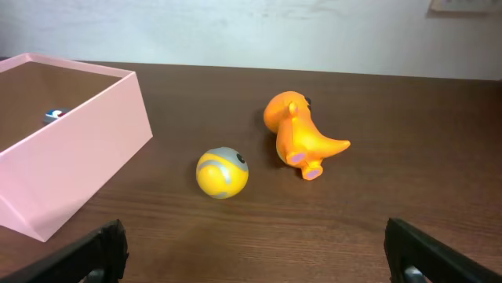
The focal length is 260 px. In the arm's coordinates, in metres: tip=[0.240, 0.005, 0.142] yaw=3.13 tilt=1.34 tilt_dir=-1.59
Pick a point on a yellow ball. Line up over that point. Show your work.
Yellow ball: pixel (222, 172)
Where the gripper would land: below the image
Error right in the image ≈ -0.027 m
Error up in the image ≈ 0.144 m
Image right, in the arm's axes = (cos(yaw), sin(yaw)) = (cos(3.13), sin(3.13)) = (-1.000, 0.012)
Image up, in the arm's axes = (-sin(yaw), cos(yaw)) = (-0.012, -1.000)
Move = error right × image right + error up × image up = -0.027 × (-1.000, 0.012) + 0.144 × (-0.012, -1.000) = (0.025, -0.144) m
Target = tip + move = (0.240, 0.005) + (0.025, -0.144) = (0.265, -0.139) m
Distance to move = √(0.025² + (-0.144)²) = 0.146 m
Lined up already (within 0.02 m)? 0.146 ≥ 0.02, so no
